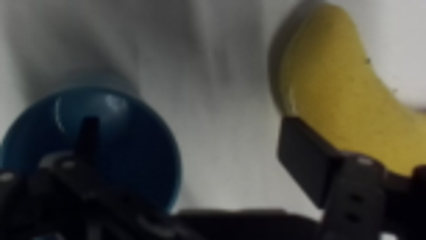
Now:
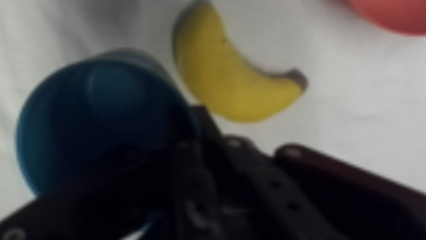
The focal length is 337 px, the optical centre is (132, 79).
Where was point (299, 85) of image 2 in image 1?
out of view
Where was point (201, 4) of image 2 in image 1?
[317, 4]
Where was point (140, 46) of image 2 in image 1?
[223, 69]
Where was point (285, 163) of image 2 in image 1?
on the gripper
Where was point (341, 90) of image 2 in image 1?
out of view
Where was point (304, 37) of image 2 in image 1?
out of view
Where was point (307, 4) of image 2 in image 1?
out of view
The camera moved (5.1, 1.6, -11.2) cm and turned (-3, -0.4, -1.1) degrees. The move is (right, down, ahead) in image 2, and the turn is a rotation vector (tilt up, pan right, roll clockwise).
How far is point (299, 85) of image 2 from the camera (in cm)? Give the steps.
Match in image 1: out of view, so can't triangulate
Depth by eye ~ 33.3 cm
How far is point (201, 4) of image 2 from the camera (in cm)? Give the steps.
Match in image 1: (317, 4)
Lens distortion: small
Corrected for the turn = (317, 4) rotated by (3, 0.4, 1.1) degrees = (324, -11)
Parallax in x = 324 - 201 = 123 px
Pixels from centre = 324 - 132 = 192 px
Depth = (focal length * move right - pixels from centre * move ahead) / parallax = (337 * 5.1 - 192 * (-11.2)) / 123 = (1718.7 - (-2150.4)) / 123 = 3869.1 / 123 = 31.5 cm
